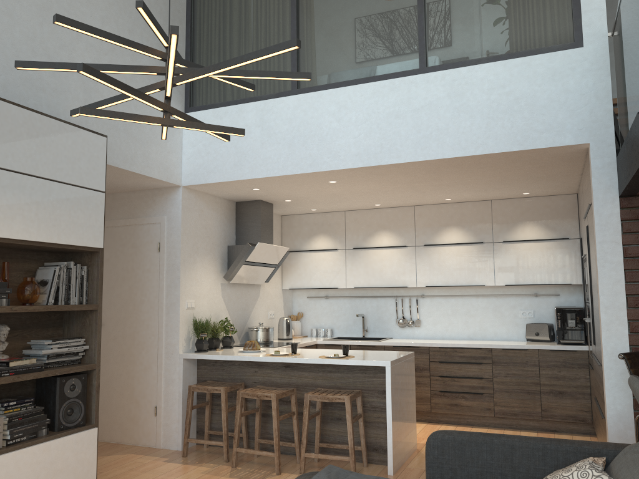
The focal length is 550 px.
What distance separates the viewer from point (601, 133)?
3842mm

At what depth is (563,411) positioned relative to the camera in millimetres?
5399

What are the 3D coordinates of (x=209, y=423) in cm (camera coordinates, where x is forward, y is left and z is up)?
(503, 100, -168)

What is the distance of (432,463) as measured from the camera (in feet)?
9.23

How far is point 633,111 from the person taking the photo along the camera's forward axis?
10.7ft

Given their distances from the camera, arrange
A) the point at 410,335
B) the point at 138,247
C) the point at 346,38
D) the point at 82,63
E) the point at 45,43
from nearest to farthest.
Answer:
1. the point at 82,63
2. the point at 45,43
3. the point at 346,38
4. the point at 138,247
5. the point at 410,335

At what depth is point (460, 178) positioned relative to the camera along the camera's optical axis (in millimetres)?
4968

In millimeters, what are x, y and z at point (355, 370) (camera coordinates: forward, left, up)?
(4602, -298, -1087)

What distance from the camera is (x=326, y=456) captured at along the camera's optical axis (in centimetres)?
419

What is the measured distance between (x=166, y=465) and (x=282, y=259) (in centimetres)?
262

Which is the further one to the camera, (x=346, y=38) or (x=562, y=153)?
(x=346, y=38)

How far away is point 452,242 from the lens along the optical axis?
6.23 meters

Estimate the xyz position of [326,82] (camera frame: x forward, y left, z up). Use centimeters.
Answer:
(476, -6, 135)

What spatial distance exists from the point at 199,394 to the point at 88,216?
2.23m

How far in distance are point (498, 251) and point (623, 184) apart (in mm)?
2572

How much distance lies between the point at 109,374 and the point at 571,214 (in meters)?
4.93

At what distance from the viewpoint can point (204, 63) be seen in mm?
5280

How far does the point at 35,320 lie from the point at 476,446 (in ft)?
9.32

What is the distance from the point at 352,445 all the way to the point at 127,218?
3.03 metres

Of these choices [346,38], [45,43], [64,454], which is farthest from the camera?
[346,38]

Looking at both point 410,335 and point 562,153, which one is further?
point 410,335

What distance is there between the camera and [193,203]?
534 centimetres
